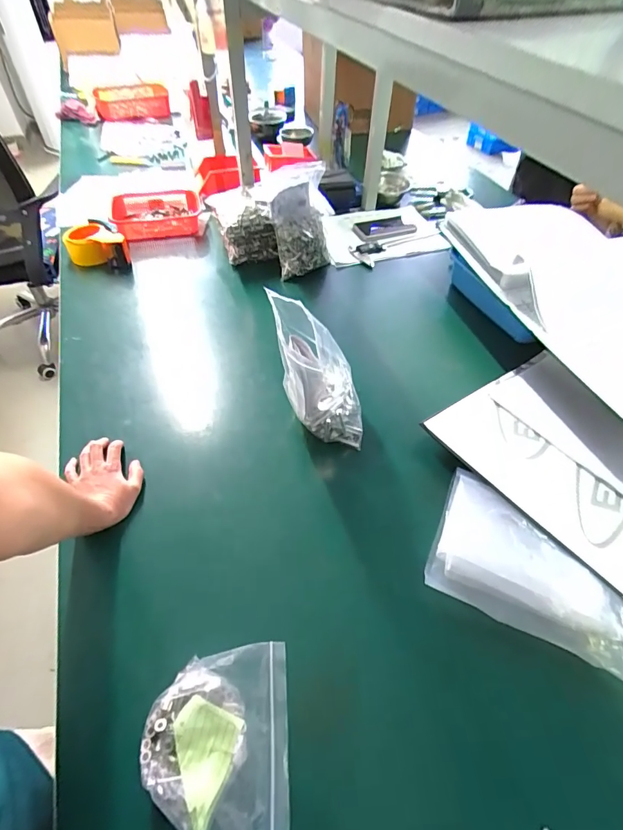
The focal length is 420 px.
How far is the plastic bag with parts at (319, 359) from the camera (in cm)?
61.1
